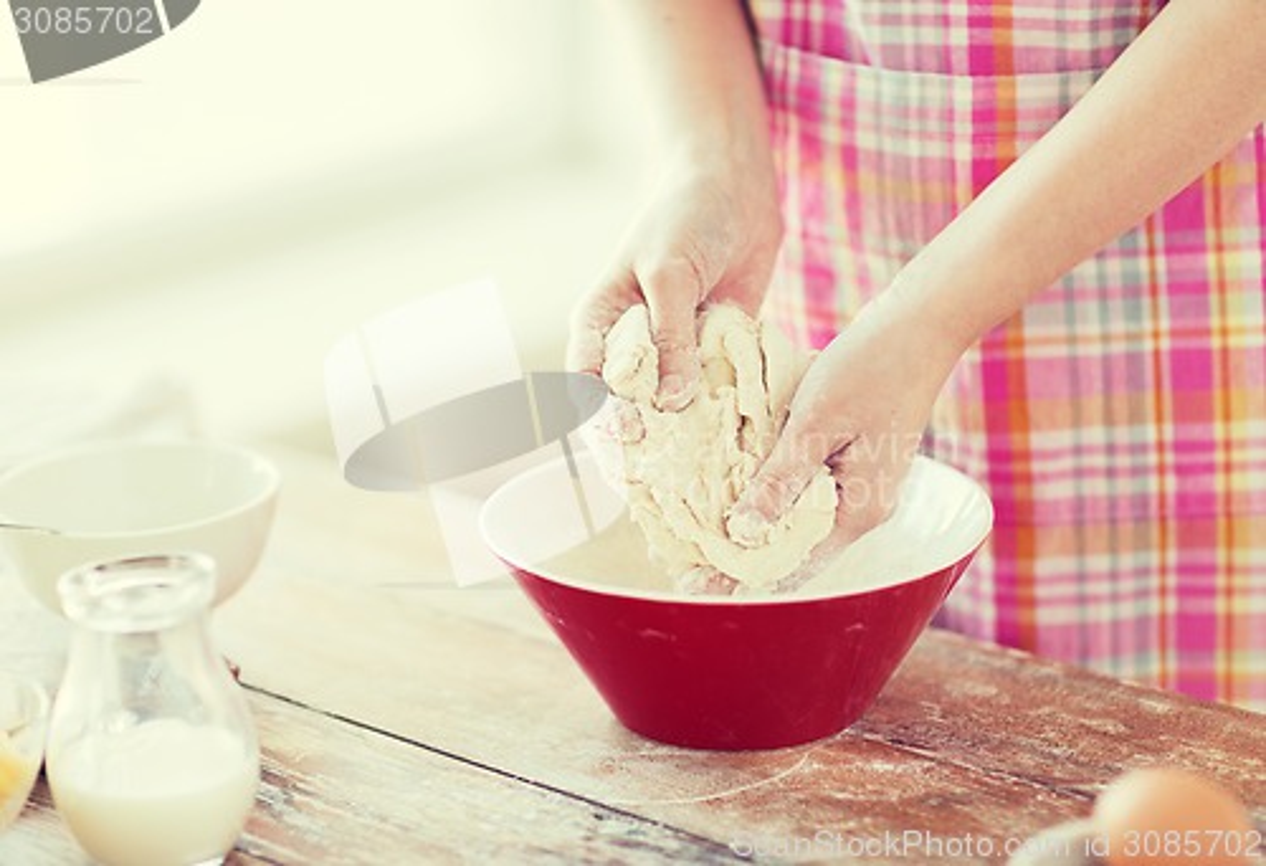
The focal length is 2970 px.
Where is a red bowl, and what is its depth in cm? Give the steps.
Pixel: (735, 634)
Edges: (538, 608), (933, 614)
Apparent size = √((933 − 538)² + (614 − 608)²) = 395 px
Real size ≈ 19.5 cm
Depth = focal length × real size ÷ apparent size = 2970 × 19.5 ÷ 395 = 146.6 cm
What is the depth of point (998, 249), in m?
1.508
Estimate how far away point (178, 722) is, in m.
1.332
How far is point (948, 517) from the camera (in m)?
1.559
